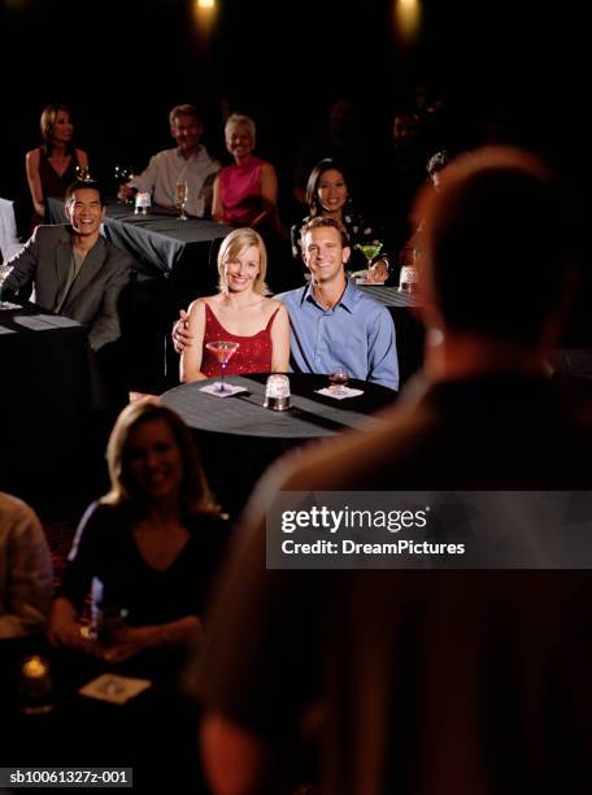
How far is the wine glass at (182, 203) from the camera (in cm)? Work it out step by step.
Opposite edges: (181, 182), (182, 220)
True size ≈ 26.2 cm
Size in pixels = √((182 - 181)² + (220 - 182)²) = 38 px
Focal length ≈ 1090 px
Distance = focal length × true size / size in pixels = 1090 × 26.2 / 38 = 751.5 cm
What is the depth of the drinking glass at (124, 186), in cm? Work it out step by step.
Opposite edges: (123, 165), (125, 203)
True size ≈ 29.1 cm
Size in pixels = √((125 - 123)² + (203 - 165)²) = 38 px
Distance = focal length × true size / size in pixels = 1090 × 29.1 / 38 = 834.7 cm
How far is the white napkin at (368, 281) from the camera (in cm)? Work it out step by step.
Opposite edges: (355, 281), (385, 281)
True size ≈ 16.2 cm
Size in pixels = 385 - 355 = 30 px
Distance = focal length × true size / size in pixels = 1090 × 16.2 / 30 = 588.6 cm
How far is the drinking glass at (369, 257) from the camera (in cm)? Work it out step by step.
Opposite edges: (366, 244), (366, 275)
True size ≈ 17.5 cm
Size in pixels = 275 - 244 = 31 px
Distance = focal length × true size / size in pixels = 1090 × 17.5 / 31 = 615.3 cm
